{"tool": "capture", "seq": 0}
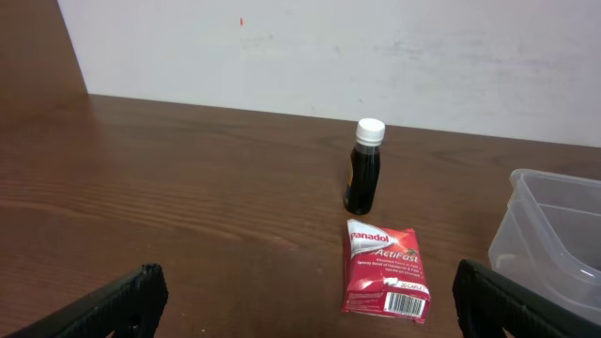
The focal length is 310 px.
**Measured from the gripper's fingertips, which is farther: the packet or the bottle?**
The bottle

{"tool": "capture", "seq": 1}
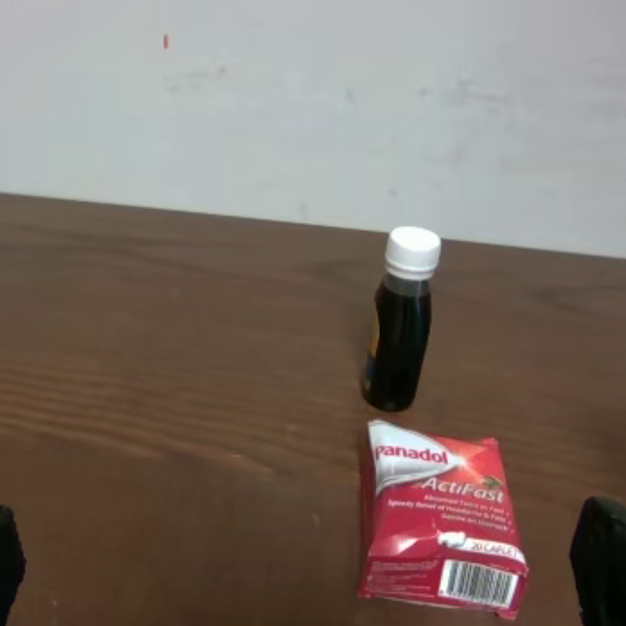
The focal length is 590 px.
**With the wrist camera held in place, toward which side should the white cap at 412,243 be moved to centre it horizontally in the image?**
Left

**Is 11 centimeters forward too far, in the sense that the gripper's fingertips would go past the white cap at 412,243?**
No

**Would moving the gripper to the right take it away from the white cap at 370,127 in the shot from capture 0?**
No

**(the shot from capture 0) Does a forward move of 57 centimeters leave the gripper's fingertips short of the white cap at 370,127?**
No

